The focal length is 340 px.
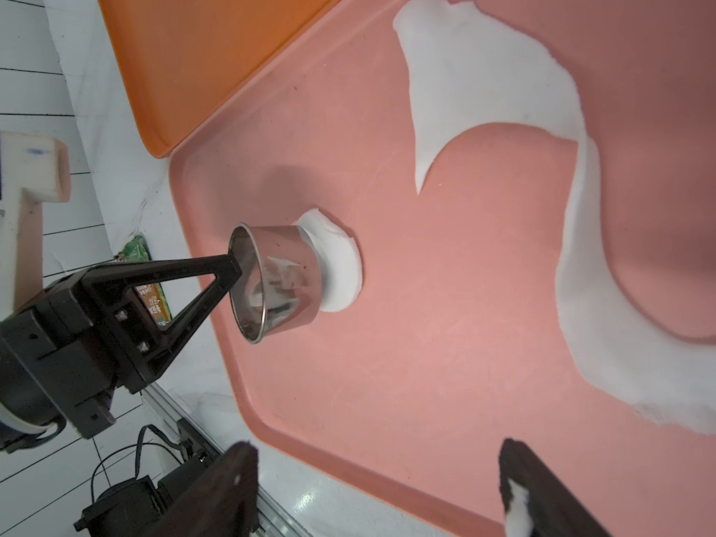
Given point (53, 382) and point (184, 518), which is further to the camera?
point (53, 382)

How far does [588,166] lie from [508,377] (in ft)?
0.31

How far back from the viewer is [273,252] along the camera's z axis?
0.21 meters

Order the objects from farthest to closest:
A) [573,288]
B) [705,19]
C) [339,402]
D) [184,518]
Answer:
[339,402] → [573,288] → [705,19] → [184,518]

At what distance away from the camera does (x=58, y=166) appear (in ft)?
0.58

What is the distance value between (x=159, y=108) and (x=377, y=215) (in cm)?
26.8

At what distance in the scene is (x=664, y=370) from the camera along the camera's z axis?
0.12m

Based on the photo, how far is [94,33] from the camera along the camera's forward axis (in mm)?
408

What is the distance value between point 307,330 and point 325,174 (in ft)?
0.37

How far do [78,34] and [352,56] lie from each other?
0.47m

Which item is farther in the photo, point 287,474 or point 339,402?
point 287,474

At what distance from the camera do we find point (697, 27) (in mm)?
92

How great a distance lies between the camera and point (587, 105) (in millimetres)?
114

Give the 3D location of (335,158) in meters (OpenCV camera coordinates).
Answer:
(-0.013, -0.060, 0.201)

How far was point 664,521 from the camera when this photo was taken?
5.14 inches

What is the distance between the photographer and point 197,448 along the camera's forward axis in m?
0.50

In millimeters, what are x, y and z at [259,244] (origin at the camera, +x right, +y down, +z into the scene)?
(-57, -13, 202)

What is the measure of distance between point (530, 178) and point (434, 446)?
156 millimetres

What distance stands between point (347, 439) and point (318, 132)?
0.21 metres

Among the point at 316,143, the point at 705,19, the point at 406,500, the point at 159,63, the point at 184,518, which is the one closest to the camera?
the point at 184,518

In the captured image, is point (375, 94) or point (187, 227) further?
point (187, 227)

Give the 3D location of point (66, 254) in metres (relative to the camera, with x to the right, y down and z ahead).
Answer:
(-0.471, -0.022, 0.585)

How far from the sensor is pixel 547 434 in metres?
0.15
